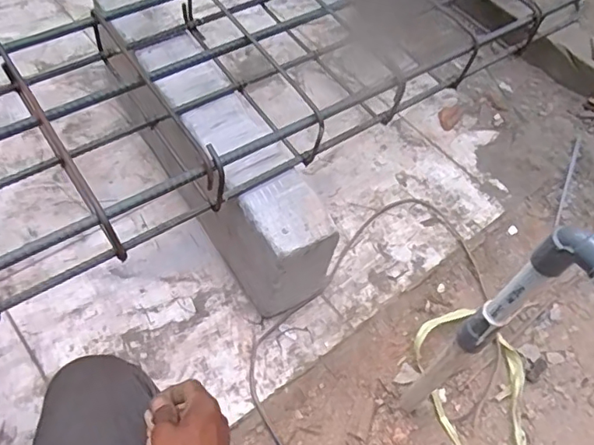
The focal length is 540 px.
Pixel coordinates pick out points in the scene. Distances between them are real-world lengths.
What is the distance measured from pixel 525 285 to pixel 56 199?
716mm

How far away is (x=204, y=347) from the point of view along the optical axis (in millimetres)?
776

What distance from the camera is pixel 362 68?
115.2 centimetres

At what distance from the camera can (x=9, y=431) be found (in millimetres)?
676

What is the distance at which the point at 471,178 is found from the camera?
1.023 metres

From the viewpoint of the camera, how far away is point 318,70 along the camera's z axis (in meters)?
1.133

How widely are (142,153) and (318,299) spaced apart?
15.69 inches

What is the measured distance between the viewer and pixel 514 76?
47.51 inches

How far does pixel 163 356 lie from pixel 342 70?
2.301 feet

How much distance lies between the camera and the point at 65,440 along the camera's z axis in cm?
54.4

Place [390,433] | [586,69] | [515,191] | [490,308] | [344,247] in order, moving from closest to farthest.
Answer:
[490,308]
[390,433]
[344,247]
[515,191]
[586,69]

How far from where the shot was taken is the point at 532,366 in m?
0.904

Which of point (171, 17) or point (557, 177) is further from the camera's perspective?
point (557, 177)

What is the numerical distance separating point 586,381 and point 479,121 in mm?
512

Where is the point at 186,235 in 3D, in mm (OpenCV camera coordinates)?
(-179, 21, 870)

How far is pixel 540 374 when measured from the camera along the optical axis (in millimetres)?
902

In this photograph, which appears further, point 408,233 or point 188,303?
point 408,233

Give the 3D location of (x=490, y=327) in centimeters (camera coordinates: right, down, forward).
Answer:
(19.6, 10.6, 56.2)

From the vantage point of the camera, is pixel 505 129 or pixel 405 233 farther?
pixel 505 129

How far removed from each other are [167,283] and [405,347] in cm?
37.8

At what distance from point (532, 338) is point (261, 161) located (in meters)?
0.554

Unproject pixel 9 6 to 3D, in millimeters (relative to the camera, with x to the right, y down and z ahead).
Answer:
(-594, -447, 1091)

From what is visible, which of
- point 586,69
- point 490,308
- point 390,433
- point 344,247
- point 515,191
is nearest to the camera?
point 490,308
